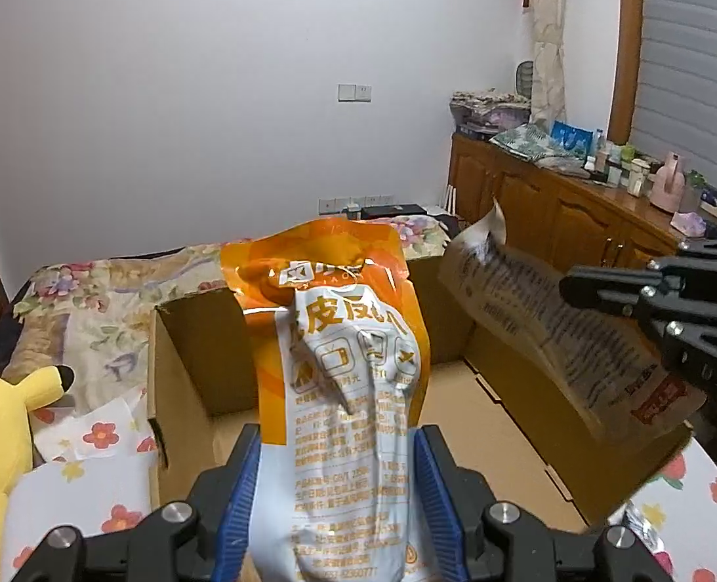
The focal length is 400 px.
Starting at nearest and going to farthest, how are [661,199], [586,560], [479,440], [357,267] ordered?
[586,560] → [357,267] → [479,440] → [661,199]

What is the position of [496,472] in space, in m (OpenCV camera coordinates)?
(0.115, 0.146, 0.293)

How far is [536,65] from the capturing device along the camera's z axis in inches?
64.63

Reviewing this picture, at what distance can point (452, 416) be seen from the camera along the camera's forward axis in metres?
0.343

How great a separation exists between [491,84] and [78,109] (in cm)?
210.5

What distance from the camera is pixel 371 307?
0.124 m

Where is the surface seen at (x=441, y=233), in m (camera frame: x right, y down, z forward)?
(0.286, -0.202, 1.375)

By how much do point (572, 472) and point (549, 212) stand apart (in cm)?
150.2

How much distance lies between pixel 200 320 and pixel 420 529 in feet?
0.755

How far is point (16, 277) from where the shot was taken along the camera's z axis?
5.081ft

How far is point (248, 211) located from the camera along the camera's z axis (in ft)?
6.355

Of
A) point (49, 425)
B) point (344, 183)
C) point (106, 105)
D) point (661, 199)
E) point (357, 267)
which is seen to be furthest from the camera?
point (344, 183)

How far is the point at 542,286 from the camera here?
188 mm

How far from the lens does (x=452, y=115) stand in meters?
2.035

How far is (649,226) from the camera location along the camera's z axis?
108.9 cm

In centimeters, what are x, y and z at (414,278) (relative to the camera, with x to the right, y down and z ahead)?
(4.6, -1.1, 33.0)

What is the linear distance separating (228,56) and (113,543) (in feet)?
6.203

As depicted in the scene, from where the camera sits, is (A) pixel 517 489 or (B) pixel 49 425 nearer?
(A) pixel 517 489

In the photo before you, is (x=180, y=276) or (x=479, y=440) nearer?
(x=479, y=440)

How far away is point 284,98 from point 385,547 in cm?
192.4

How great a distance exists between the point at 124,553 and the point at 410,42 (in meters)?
2.163

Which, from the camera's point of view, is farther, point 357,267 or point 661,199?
point 661,199

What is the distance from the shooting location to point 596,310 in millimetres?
162
